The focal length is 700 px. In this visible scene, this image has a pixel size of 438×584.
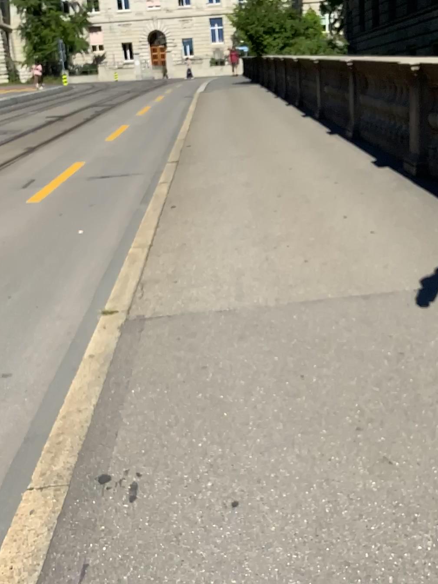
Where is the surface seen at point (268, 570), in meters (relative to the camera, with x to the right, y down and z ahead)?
(0.13, 0.75, 1.89)

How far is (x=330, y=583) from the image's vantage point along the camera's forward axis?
182 centimetres

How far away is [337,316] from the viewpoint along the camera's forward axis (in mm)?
3574

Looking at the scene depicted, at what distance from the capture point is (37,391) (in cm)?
323

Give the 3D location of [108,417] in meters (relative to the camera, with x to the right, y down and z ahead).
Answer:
(-0.44, 0.50, 2.79)

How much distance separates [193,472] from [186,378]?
28.0 inches

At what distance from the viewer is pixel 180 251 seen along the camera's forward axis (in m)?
4.74

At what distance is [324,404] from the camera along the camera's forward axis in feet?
8.86

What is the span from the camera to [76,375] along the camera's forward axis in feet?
10.6

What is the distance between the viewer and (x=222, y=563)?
1934 millimetres

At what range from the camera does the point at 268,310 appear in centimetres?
374

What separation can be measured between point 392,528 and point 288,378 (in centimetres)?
102

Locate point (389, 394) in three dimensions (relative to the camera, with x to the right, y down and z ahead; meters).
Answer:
(0.66, 0.40, 2.71)

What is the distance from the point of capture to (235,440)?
8.32 ft

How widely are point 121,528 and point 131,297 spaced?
82.1 inches
